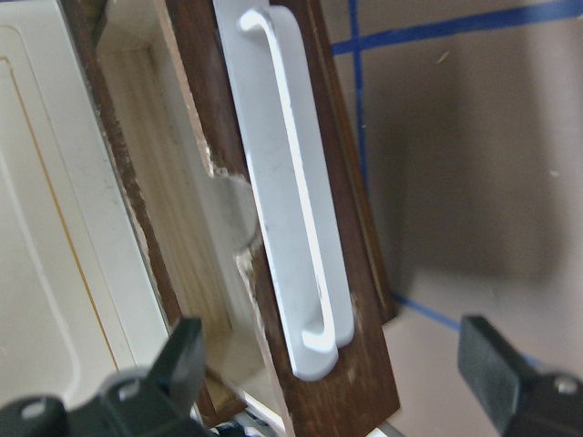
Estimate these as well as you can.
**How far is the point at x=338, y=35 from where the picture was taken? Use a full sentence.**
Relative to the camera, the point at x=338, y=35 sits at a depth of 0.370 metres.

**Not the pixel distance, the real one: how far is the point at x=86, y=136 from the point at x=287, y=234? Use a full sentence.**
The point at x=86, y=136 and the point at x=287, y=234 sit about 0.170 metres from each other.

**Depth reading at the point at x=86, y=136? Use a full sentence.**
The distance between the lens and the point at x=86, y=136 is 0.285 metres.

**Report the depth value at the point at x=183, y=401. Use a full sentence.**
The point at x=183, y=401 sits 0.114 metres from the camera.

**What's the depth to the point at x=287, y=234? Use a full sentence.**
The image puts the point at x=287, y=234 at a depth of 0.207 metres.

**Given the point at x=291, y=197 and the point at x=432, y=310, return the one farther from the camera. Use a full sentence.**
Between the point at x=291, y=197 and the point at x=432, y=310, the object deeper in the scene is the point at x=432, y=310.

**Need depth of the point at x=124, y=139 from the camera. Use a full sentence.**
The estimated depth of the point at x=124, y=139 from the camera is 0.293 metres.

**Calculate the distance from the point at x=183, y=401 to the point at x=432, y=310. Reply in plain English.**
Straight-line distance, the point at x=183, y=401 to the point at x=432, y=310: 0.313 metres.

